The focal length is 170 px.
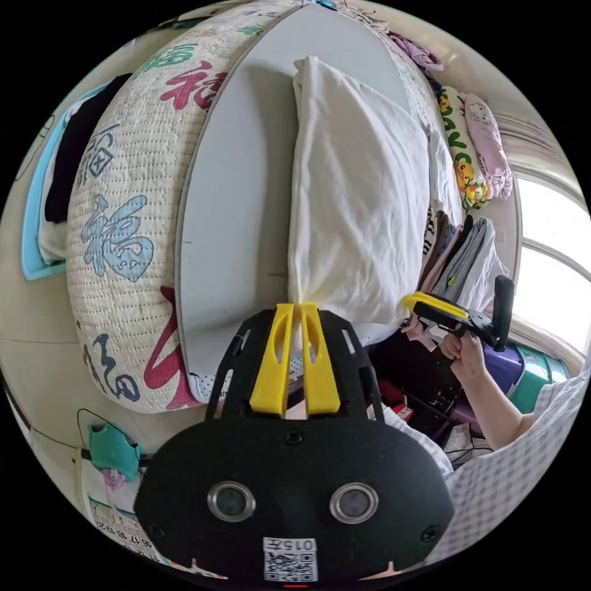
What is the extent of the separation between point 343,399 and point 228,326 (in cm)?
10.5

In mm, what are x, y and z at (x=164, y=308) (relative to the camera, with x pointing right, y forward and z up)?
(-100, 108, -5)

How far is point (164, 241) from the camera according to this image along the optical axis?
0.302 feet

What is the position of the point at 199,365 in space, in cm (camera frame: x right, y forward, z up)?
(-8.3, 12.6, -5.3)

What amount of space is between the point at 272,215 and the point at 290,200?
20 mm

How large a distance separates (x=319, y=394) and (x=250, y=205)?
5.10 inches

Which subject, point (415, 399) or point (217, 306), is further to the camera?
point (415, 399)

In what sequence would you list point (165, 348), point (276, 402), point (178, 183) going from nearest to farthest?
point (276, 402) < point (178, 183) < point (165, 348)

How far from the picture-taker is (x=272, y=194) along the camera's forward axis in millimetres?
122

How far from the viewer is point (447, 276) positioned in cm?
30.2

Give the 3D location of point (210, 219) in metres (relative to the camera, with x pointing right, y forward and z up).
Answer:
(-0.061, 0.104, 0.058)

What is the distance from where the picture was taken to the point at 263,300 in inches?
5.71

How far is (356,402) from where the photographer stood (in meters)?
0.061

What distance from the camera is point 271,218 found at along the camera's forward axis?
12.8cm

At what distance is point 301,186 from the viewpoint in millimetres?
122

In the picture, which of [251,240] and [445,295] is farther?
[445,295]

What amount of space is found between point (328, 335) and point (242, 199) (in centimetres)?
11.2

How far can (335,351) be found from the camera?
0.083 meters

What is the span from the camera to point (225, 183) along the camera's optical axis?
0.102m

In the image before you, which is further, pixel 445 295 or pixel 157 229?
pixel 445 295

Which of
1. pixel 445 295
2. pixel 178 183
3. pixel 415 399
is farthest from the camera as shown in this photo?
pixel 415 399

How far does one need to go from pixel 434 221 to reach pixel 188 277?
488mm

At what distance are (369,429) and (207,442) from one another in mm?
55
